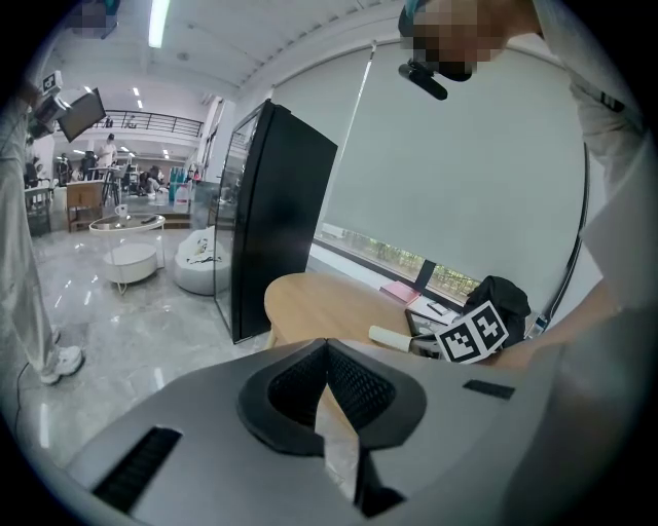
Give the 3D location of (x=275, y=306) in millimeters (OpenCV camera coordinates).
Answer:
(-135, 112, 402)

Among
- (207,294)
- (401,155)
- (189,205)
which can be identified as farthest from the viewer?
(189,205)

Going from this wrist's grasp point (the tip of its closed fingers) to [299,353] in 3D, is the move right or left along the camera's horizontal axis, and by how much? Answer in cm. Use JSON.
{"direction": "left", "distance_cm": 2.3}

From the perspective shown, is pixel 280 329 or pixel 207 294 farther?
pixel 207 294

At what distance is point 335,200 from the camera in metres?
1.132

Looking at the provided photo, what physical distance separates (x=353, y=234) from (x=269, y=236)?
879 millimetres

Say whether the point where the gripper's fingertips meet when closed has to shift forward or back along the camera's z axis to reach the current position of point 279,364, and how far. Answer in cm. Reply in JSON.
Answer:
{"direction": "back", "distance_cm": 3.8}

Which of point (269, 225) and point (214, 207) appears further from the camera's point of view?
point (214, 207)

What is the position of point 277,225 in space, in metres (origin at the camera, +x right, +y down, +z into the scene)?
(-0.194, -0.160, 0.603)

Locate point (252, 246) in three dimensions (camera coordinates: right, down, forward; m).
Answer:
(-0.278, -0.073, 0.562)

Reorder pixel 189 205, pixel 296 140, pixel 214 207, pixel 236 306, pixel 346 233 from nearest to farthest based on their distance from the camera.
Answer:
1. pixel 296 140
2. pixel 236 306
3. pixel 346 233
4. pixel 214 207
5. pixel 189 205

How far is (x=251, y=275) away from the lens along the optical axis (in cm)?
61.2

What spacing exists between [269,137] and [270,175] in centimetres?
13.3

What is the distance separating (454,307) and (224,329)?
141.2cm

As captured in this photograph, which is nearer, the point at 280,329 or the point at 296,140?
the point at 280,329

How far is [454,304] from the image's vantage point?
820 mm

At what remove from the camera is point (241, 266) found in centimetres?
56.3

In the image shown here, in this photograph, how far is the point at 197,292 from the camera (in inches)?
35.25

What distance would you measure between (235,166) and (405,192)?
3.021ft

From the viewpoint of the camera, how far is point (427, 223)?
2.667 feet

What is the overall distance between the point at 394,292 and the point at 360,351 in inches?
31.50

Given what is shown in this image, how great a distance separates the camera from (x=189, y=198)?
7.357ft

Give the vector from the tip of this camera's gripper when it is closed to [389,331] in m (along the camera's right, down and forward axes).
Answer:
(0.148, 0.109, 0.238)

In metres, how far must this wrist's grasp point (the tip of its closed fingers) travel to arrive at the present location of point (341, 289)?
0.503

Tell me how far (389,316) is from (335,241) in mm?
1039

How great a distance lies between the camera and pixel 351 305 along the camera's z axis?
509 mm

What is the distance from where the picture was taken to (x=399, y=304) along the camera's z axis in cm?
59.8
